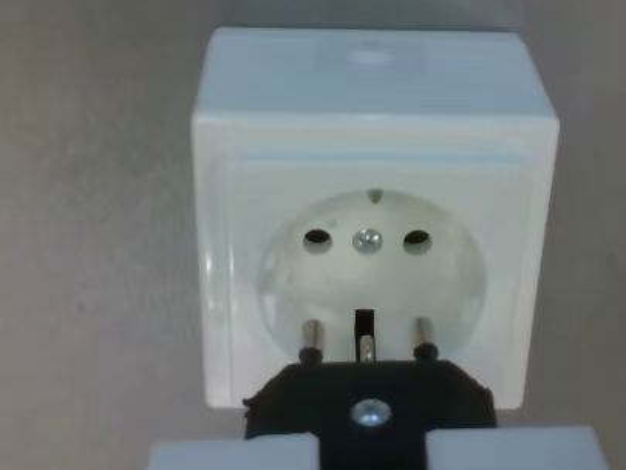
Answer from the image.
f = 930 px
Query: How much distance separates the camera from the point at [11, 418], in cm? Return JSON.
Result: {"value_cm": 24.0}
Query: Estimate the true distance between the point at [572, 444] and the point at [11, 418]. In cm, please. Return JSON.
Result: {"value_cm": 17.1}
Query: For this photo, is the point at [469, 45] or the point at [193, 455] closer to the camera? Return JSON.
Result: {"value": "point at [193, 455]"}
